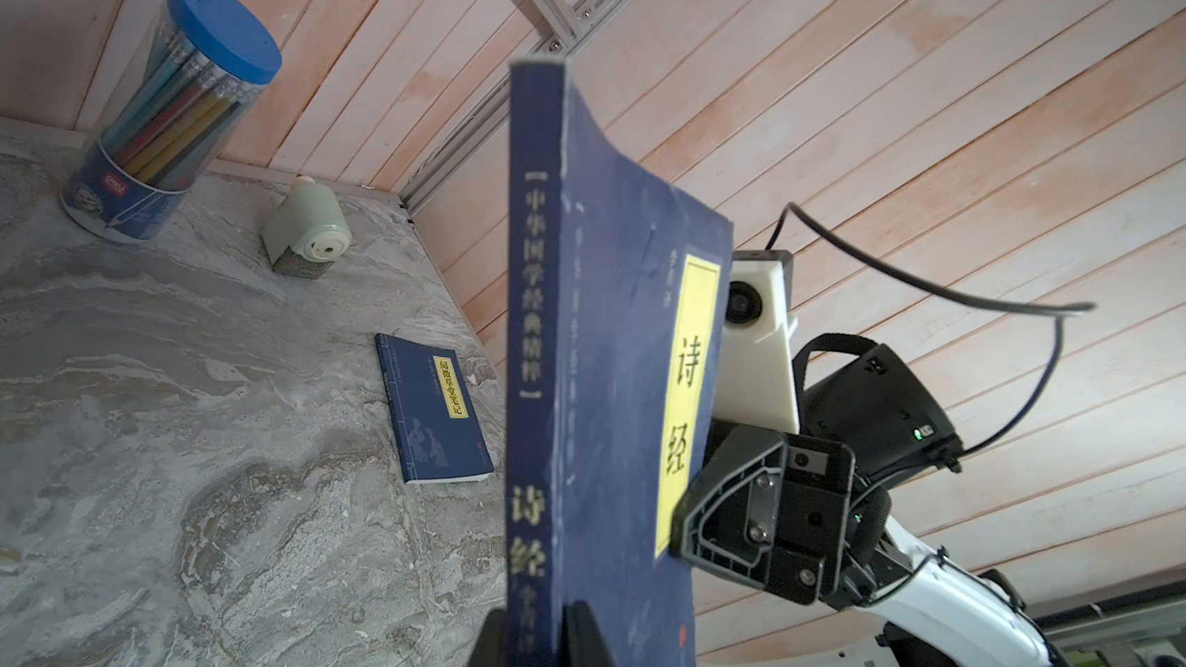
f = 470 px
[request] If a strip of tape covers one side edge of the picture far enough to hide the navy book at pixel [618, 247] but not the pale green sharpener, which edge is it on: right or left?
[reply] Right
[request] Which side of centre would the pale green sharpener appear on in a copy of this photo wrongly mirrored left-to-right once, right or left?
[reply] Right
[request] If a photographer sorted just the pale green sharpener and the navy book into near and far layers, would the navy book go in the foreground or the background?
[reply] The foreground
